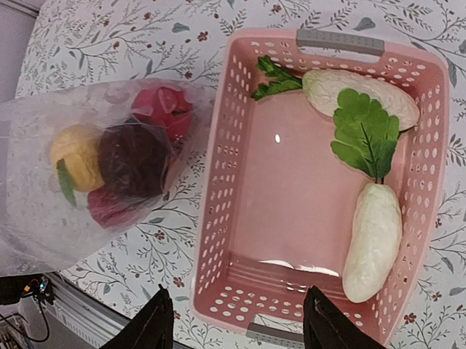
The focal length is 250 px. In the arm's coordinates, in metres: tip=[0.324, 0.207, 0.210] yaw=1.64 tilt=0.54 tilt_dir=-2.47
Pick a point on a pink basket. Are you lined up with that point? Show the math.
Pink basket: at (279, 200)
Spot straight below the gripper: (290, 217)
Offset right in the picture ≈ -0.013 m
Offset up in the picture ≈ 0.021 m
Picture right, in the arm's axes = (cos(yaw), sin(yaw)) = (cos(1.64), sin(1.64)) = (-0.069, 0.998)
Picture up, in the arm's axes = (-sin(yaw), cos(yaw)) = (-0.998, -0.069)
Move = offset right × picture right + offset up × picture up = -0.013 × (-0.069, 0.998) + 0.021 × (-0.998, -0.069) = (-0.020, -0.014) m
New position = tip + move = (0.324, 0.207) + (-0.020, -0.014) = (0.304, 0.193) m
Distance to move = √((-0.020)² + (-0.014)²) = 0.024 m
Lined up (within 0.02 m)? 0.024 ≥ 0.02, so no
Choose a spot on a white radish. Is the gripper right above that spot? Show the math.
White radish: at (374, 247)
Spot straight below the gripper: (290, 217)
Offset right in the picture ≈ 0.089 m
Offset up in the picture ≈ -0.021 m
Picture right, in the arm's axes = (cos(yaw), sin(yaw)) = (cos(1.64), sin(1.64)) = (-0.069, 0.998)
Picture up, in the arm's axes = (-sin(yaw), cos(yaw)) = (-0.998, -0.069)
Move = offset right × picture right + offset up × picture up = 0.089 × (-0.069, 0.998) + (-0.021) × (-0.998, -0.069) = (0.015, 0.090) m
New position = tip + move = (0.324, 0.207) + (0.015, 0.090) = (0.339, 0.297) m
Distance to move = √(0.015² + 0.090²) = 0.091 m
Lined up (within 0.02 m)? 0.091 ≥ 0.02, so no
